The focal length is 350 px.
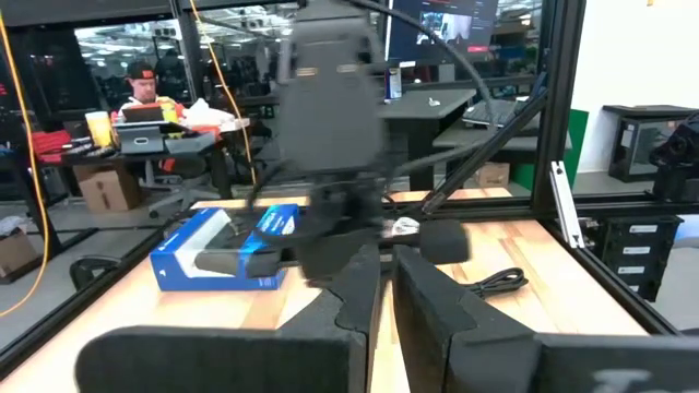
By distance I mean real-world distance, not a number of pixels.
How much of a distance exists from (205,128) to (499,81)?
2.578m

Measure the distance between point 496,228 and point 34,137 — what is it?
243.2 cm

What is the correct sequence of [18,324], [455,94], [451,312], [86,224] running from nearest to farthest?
1. [451,312]
2. [455,94]
3. [18,324]
4. [86,224]

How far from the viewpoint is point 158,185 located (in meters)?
3.308

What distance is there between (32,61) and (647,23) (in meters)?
5.102

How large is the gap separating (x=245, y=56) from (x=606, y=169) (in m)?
3.460

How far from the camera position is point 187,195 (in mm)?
3148

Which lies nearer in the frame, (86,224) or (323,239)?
(323,239)

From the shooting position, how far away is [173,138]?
1.918 m

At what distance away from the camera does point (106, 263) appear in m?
0.565

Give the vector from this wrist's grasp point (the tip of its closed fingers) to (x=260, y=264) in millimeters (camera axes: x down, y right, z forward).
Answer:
(36, -89, 191)

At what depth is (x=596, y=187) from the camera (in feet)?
9.373

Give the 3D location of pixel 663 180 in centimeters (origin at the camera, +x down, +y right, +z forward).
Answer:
(-3.6, 57.2, 64.3)

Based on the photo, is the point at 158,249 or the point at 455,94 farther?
the point at 455,94

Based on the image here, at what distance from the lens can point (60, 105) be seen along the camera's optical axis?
10.695 ft

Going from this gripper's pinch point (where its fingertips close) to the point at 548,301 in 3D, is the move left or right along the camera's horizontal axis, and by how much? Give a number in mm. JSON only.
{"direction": "right", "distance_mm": 241}

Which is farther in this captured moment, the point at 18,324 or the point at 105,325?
the point at 18,324

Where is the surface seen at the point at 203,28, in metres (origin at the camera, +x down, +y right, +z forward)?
(-1.494, -1.300, 3.060)

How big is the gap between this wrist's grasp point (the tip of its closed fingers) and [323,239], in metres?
0.127

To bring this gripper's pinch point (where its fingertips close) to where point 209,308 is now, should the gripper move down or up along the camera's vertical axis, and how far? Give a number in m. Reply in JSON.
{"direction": "down", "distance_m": 0.130}

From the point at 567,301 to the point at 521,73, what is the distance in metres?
3.483

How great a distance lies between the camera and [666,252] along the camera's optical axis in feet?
2.144

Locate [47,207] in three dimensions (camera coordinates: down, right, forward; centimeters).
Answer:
(7.5, -288.7, 330.5)

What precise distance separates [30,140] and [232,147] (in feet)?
3.388

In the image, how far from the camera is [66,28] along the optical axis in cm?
310.0

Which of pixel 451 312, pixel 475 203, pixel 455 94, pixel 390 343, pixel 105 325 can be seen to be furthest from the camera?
pixel 455 94

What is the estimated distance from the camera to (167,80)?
10.699 feet
